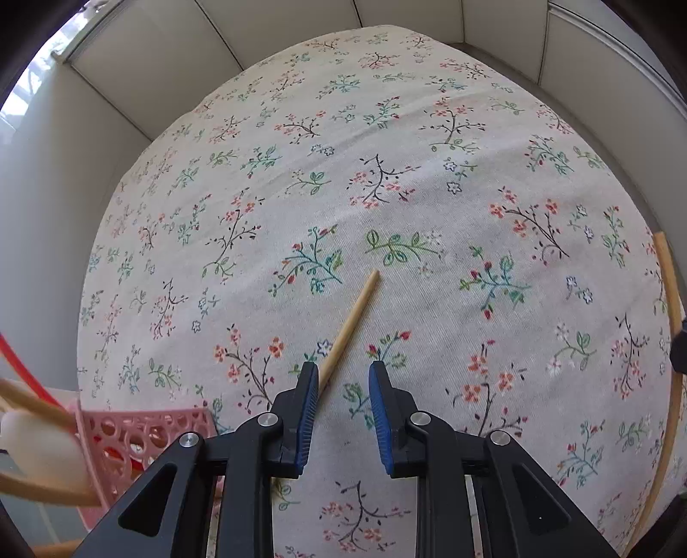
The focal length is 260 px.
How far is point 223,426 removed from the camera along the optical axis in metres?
0.15

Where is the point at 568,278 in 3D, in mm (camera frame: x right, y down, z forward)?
(138, -14, 119)

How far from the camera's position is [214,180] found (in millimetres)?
221

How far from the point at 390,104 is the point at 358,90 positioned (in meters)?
0.05

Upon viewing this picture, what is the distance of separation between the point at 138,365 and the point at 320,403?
0.18 meters

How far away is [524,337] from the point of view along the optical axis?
4.75 inches

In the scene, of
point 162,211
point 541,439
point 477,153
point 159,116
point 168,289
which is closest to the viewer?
point 541,439

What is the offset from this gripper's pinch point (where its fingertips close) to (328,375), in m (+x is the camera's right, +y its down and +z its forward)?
(-0.009, 0.006, 0.010)

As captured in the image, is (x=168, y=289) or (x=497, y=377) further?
(x=168, y=289)

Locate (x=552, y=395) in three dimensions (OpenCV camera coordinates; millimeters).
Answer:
(116, 52, 108)

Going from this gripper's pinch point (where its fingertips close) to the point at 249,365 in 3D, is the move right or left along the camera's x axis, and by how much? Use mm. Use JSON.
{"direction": "left", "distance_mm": 60}

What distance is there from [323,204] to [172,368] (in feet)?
0.56

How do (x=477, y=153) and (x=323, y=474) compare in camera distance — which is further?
(x=477, y=153)

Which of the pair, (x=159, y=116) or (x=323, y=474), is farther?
(x=159, y=116)

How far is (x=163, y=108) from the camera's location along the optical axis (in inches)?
20.97

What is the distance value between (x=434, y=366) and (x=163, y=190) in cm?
34.2

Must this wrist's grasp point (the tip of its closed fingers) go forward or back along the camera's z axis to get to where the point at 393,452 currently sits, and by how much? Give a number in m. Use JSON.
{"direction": "back", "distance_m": 0.064}

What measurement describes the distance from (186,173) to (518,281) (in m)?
0.34

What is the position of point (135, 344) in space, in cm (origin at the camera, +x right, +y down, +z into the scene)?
(-19.9, 4.1, 19.2)

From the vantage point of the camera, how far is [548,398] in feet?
0.35

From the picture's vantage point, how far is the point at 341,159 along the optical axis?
186mm

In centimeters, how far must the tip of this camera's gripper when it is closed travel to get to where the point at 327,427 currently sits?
3.7

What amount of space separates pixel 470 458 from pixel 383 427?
0.101 feet

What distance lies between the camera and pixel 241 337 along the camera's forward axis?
6.41 inches

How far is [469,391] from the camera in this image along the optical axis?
12.2 centimetres

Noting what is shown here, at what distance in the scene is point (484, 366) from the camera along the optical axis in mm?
123

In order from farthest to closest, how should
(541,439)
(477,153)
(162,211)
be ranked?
(162,211)
(477,153)
(541,439)
